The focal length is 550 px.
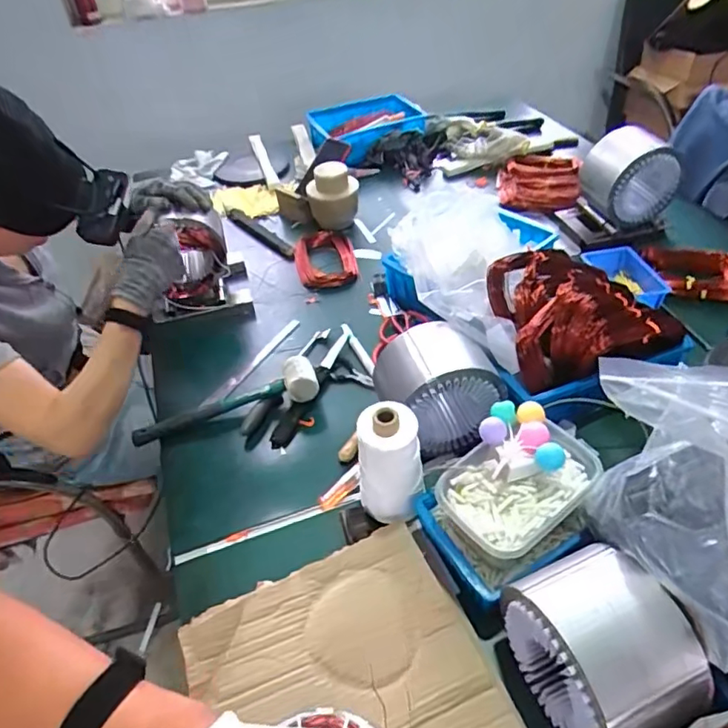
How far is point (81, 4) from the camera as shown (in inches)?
68.01

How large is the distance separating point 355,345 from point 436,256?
0.205m

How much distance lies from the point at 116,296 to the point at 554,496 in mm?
637

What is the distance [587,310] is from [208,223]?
657mm

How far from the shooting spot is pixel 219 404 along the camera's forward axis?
871 millimetres

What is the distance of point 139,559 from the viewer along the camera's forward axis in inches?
46.93

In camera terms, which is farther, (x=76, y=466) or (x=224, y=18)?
(x=224, y=18)

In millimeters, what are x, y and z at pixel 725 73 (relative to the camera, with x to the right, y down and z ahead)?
(1327, -1068, 2025)

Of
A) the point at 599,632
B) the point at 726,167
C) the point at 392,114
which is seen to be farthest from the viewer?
the point at 392,114

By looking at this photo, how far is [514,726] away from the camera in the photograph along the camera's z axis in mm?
534

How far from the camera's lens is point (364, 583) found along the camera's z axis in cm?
64.0

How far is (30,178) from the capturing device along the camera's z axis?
2.064 feet

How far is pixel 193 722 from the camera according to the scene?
34.9cm

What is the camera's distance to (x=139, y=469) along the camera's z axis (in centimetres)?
108.4

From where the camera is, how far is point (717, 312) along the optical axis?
0.967 m

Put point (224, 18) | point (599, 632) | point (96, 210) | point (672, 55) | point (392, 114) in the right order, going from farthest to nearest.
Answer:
point (672, 55) > point (224, 18) > point (392, 114) > point (96, 210) > point (599, 632)

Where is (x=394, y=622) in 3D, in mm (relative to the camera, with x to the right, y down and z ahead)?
(34, 285, 608)

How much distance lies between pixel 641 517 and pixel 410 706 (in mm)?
296

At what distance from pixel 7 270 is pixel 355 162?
2.731 feet

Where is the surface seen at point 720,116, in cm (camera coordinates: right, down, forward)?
(80.0, -55.4, 123.6)

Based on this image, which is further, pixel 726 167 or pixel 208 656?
pixel 726 167

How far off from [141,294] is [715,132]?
1278 millimetres

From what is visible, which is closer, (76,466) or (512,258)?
(512,258)
